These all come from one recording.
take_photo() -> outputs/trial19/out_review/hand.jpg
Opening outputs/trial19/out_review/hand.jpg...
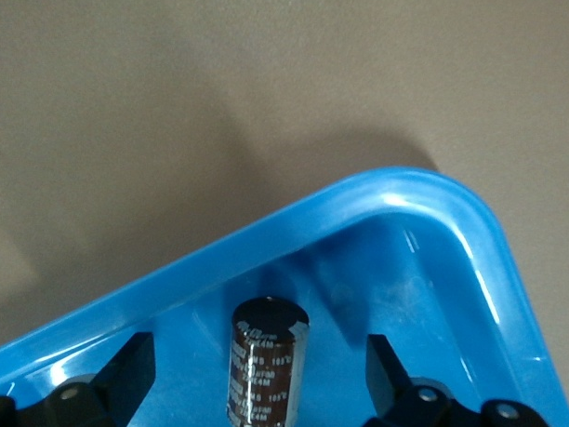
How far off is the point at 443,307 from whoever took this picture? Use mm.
142 millimetres
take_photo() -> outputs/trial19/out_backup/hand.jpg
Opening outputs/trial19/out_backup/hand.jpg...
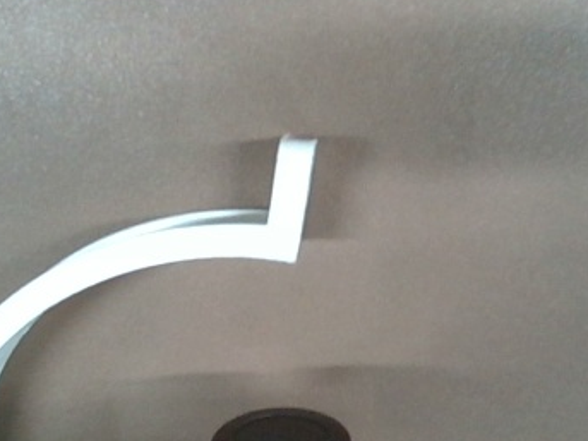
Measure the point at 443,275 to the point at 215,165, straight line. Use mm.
63 millimetres
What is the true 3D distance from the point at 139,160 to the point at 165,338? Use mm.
46 millimetres
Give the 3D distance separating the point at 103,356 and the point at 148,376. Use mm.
13 millimetres
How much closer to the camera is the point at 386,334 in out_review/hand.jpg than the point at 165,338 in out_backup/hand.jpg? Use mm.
23 millimetres
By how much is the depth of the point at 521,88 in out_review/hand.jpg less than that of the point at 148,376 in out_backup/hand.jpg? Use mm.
54 millimetres
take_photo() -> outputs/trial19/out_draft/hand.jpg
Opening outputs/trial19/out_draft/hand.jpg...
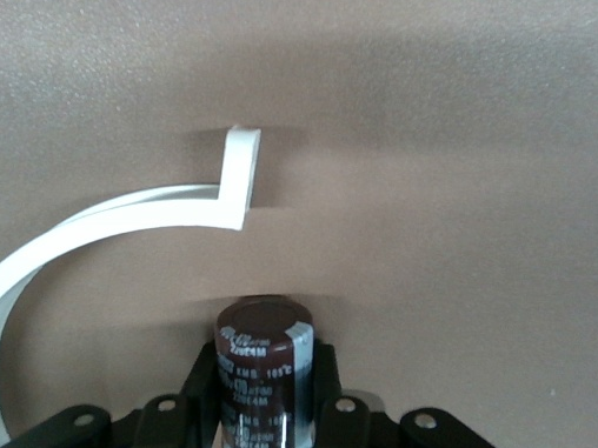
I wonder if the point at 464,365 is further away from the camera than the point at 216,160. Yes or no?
yes
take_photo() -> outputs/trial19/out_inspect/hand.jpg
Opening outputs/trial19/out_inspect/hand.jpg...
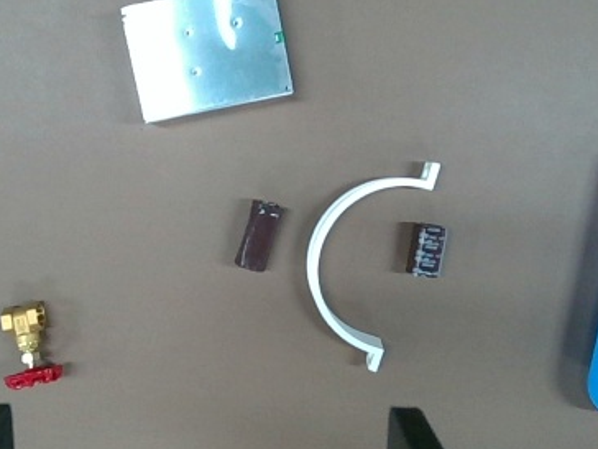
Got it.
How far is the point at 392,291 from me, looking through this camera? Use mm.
619 millimetres
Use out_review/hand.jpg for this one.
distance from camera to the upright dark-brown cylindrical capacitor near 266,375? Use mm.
128 millimetres
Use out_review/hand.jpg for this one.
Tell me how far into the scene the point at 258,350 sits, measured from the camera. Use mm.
126 millimetres
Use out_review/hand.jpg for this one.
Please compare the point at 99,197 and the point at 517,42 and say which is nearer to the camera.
the point at 517,42
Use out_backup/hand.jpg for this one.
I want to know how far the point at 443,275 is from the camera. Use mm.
166 millimetres
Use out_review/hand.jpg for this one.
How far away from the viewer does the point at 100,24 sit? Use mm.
124 millimetres
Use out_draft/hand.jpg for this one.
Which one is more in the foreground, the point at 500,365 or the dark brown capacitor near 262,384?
the dark brown capacitor near 262,384
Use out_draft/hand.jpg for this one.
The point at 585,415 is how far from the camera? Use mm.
175 millimetres
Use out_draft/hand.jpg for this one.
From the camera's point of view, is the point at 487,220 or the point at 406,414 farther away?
the point at 487,220
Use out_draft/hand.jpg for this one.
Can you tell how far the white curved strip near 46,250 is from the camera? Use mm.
124 millimetres
